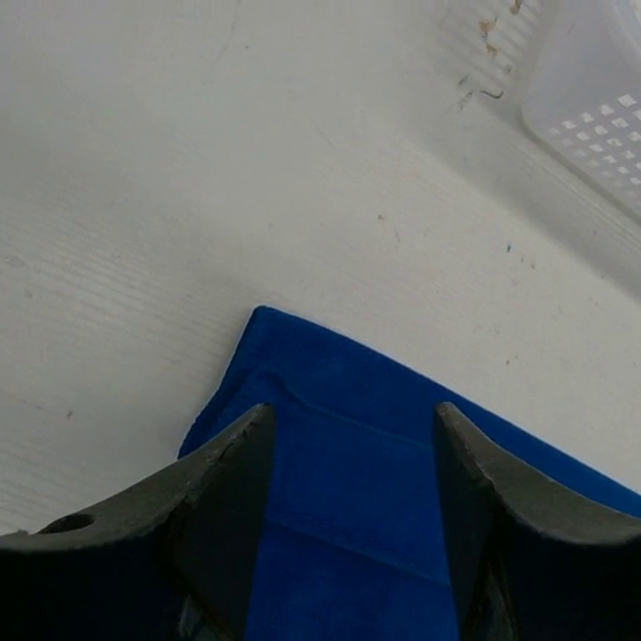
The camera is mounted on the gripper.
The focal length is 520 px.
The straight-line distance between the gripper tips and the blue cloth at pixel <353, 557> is 4 in.
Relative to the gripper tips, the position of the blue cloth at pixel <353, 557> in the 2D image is lower.
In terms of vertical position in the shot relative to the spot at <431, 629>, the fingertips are further up.
